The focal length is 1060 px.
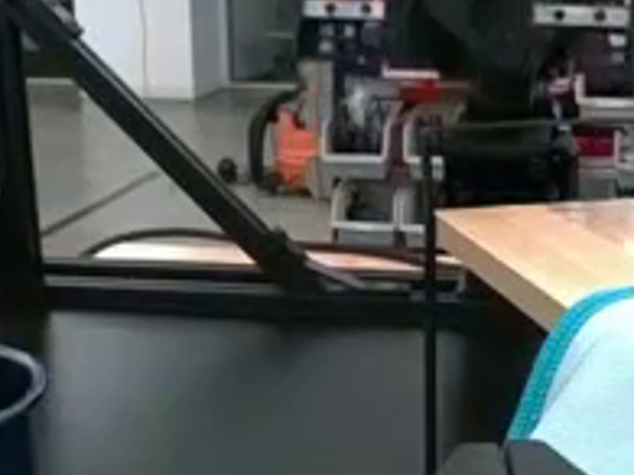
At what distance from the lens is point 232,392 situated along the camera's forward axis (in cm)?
63.3

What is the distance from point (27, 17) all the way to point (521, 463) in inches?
27.66

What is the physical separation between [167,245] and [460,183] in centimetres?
40.3

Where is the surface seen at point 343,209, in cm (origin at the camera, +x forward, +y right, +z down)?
(247.0, 6.5, -6.2)

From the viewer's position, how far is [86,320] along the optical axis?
30.12 inches

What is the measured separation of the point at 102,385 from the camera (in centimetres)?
64.4

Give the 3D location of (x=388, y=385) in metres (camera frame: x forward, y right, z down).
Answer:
(0.632, 0.044, 0.090)

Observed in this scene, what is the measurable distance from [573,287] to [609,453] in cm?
9.2

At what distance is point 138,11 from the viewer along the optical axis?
501.8cm

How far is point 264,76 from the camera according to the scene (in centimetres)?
506.1

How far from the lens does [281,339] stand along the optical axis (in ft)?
2.357

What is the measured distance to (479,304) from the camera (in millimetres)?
737

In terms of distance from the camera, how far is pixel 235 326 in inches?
29.25

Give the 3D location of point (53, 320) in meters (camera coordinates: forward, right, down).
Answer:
(0.766, -0.187, 0.060)

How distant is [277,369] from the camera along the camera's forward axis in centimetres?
66.6
